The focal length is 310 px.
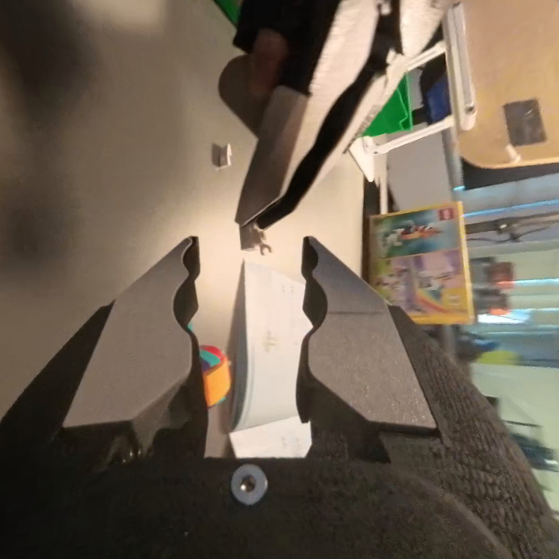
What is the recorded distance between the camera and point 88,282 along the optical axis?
14.0 centimetres

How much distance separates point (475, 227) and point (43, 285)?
0.824 meters

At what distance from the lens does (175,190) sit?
7.48 inches

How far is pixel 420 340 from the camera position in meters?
0.086

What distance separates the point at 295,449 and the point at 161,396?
239mm

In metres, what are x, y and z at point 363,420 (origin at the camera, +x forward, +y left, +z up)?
(0.066, -0.017, -0.028)

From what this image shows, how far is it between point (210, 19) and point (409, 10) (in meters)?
0.176

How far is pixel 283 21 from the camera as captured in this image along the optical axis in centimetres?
12.0

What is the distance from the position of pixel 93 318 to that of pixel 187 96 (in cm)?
18.2

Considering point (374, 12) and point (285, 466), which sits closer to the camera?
point (285, 466)

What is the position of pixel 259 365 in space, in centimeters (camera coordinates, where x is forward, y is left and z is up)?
(23.7, 1.7, -6.5)

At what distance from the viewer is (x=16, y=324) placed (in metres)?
0.114

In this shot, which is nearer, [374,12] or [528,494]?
[528,494]

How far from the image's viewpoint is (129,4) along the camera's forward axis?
0.554 feet

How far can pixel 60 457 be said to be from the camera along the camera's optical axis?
0.055 meters

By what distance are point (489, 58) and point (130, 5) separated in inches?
21.06

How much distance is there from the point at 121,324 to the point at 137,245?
0.092 m

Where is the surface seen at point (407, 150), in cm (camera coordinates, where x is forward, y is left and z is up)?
(385.4, -151.3, 155.2)

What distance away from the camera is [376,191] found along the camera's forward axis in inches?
26.42

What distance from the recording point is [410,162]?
397.9 cm
